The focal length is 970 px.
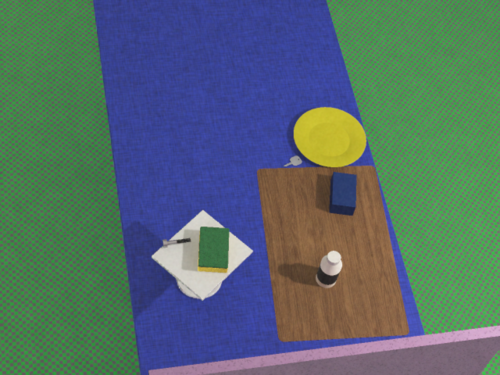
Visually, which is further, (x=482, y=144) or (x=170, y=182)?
(x=482, y=144)

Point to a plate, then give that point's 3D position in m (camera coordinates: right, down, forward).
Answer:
[330, 137], at (0.203, -0.128, 2.458)

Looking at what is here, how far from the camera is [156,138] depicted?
7.885ft

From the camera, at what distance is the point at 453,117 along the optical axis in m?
3.65

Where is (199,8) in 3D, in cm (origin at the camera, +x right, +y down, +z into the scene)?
(-13.8, -49.2, 265.4)

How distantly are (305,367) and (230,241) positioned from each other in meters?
0.47

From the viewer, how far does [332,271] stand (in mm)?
2165

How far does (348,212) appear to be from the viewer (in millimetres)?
2332

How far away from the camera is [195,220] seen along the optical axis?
2.15 meters

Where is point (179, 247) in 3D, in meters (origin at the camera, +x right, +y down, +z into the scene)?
(-0.154, 0.130, 2.108)

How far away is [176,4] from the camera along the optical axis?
2653mm

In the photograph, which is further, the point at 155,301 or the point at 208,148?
the point at 208,148

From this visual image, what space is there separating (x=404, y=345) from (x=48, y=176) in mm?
1876

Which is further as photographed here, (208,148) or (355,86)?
(355,86)

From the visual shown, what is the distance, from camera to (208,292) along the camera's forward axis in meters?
2.06

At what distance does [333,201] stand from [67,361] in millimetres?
1117

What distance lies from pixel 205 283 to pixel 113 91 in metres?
0.65

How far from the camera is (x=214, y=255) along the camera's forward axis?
2.08m

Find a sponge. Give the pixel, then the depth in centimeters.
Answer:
(213, 249), 208.4 centimeters
